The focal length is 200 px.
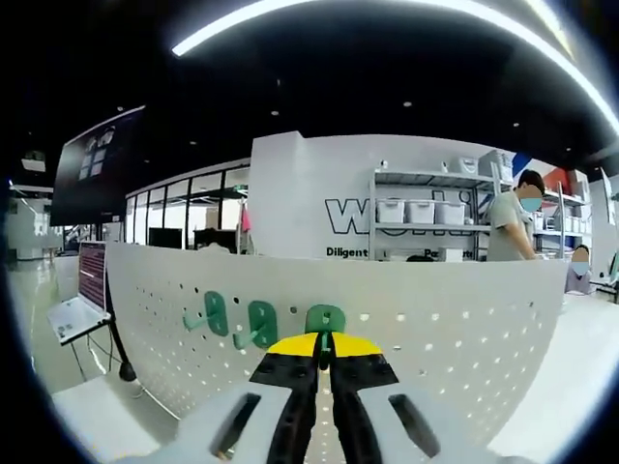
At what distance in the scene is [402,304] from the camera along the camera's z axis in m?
0.125

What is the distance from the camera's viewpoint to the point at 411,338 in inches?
4.87

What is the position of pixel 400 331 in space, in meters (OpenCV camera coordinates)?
(0.056, 0.066, 0.126)

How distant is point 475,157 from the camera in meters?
2.217

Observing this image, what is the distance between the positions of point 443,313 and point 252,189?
2.877 m

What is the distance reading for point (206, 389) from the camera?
0.570 ft

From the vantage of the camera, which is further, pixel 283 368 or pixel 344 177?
pixel 344 177

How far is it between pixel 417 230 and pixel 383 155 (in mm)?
1099

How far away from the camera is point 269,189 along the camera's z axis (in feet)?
8.717

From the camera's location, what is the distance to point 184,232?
12.613ft

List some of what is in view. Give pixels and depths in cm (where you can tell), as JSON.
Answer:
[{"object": "laptop", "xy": [76, 314]}, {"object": "person", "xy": [511, 224]}, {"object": "pegboard", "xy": [434, 329], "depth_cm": 12.0}]

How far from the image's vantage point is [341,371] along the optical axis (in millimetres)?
71

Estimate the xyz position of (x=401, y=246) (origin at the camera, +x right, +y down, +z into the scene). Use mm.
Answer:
(1016, 117, 2440)

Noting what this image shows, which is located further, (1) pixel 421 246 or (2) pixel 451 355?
(1) pixel 421 246

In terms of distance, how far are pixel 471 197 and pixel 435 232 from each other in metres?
0.807

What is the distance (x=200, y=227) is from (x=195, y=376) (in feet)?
14.250

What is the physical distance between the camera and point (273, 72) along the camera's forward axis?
1654 millimetres

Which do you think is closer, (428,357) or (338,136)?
(428,357)
